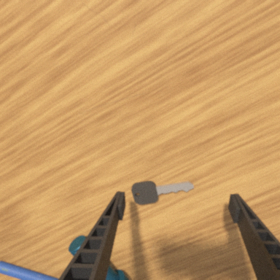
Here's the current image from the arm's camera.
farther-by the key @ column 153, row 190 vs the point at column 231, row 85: 34 millimeters
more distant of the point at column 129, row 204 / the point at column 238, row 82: the point at column 129, row 204
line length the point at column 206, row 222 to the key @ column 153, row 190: 55 millimeters
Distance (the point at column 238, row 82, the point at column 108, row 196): 124 millimeters
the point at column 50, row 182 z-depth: 183 millimeters
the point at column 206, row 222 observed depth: 187 millimeters
